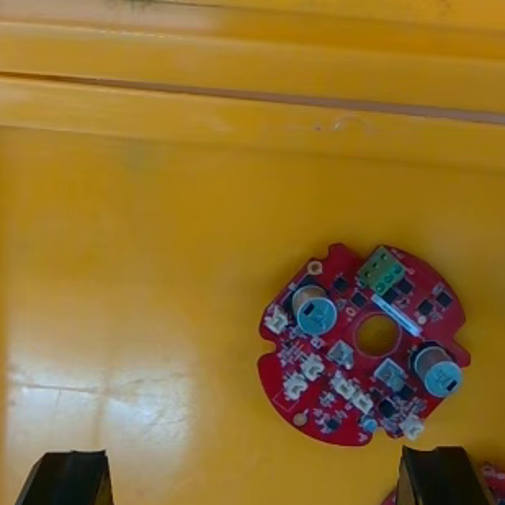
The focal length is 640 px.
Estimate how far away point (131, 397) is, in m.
0.293
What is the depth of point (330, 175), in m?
0.263
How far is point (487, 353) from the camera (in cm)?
28.8
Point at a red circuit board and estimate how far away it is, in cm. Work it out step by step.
Pixel: (330, 388)
Edge pixels: (297, 427), (427, 265)
Span in the image = √((427 − 297)² + (427 − 265)²) = 208 px
True span ≈ 9.0 cm
Distance from the camera = focal length × true span / span in the image = 640 × 9.0 / 208 = 27.7 cm
